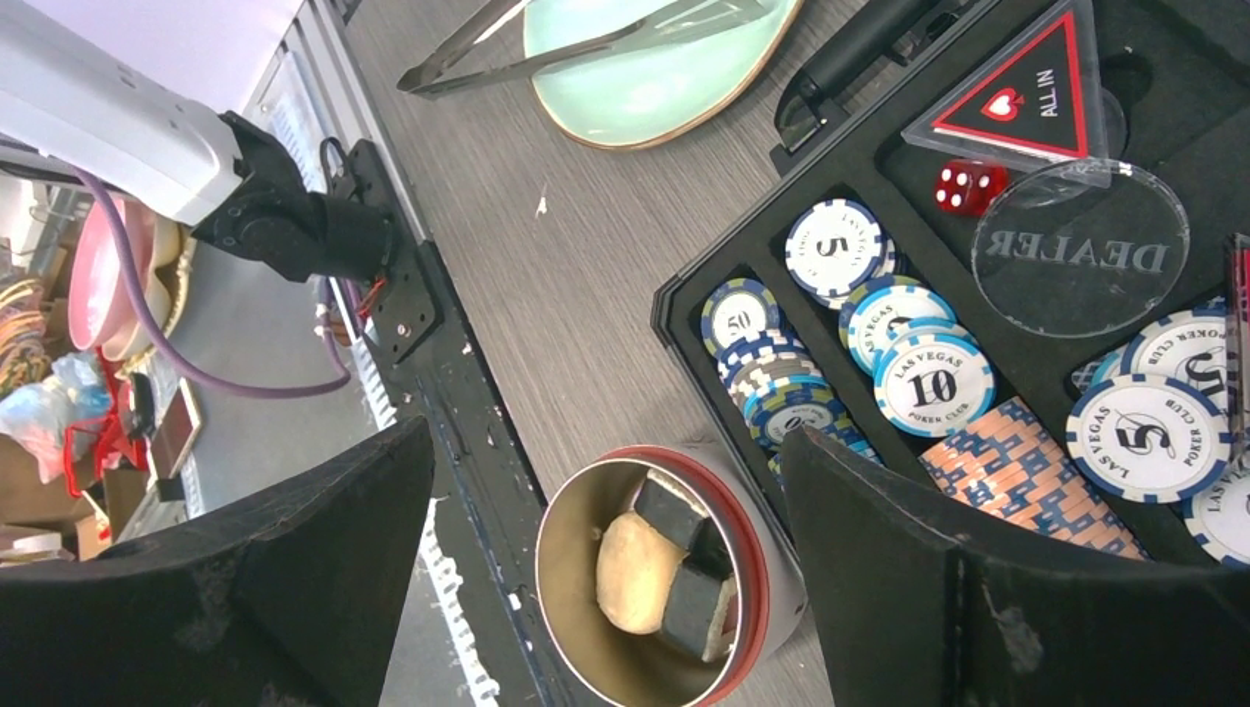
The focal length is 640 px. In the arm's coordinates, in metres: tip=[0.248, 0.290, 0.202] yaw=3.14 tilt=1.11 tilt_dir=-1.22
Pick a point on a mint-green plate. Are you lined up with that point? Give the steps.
Mint-green plate: at (622, 102)
Going straight down, the gripper lands at: (840, 440)
Offset right in the picture ≈ -0.110 m
Offset up in the picture ≈ 0.198 m
Picture right, in the arm's axes = (cos(yaw), sin(yaw)) = (cos(3.14), sin(3.14)) = (-1.000, 0.002)
Picture up, in the arm's axes = (-sin(yaw), cos(yaw)) = (-0.002, -1.000)
Move = offset right * picture right + offset up * picture up = -0.110 * (-1.000, 0.002) + 0.198 * (-0.002, -1.000) = (0.110, -0.198) m
Target = tip + move = (0.248, 0.290) + (0.110, -0.198) = (0.358, 0.092) m
Distance to move = sqrt(0.110^2 + (-0.198)^2) = 0.227 m
Lined up (within 0.02 m)? 0.227 >= 0.02, so no
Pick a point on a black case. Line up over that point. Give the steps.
Black case: at (1174, 47)
Going straight down, the gripper lands at: (840, 440)
Offset right in the picture ≈ 0.127 m
Offset up in the picture ≈ 0.124 m
Picture right, in the arm's axes = (cos(yaw), sin(yaw)) = (cos(3.14), sin(3.14)) = (-1.000, 0.002)
Picture up, in the arm's axes = (-sin(yaw), cos(yaw)) = (-0.002, -1.000)
Move = offset right * picture right + offset up * picture up = 0.127 * (-1.000, 0.002) + 0.124 * (-0.002, -1.000) = (-0.127, -0.124) m
Target = tip + move = (0.248, 0.290) + (-0.127, -0.124) = (0.121, 0.166) m
Distance to move = sqrt((-0.127)^2 + (-0.124)^2) = 0.177 m
Already lined up (within 0.02 m)? 0.177 >= 0.02, so no
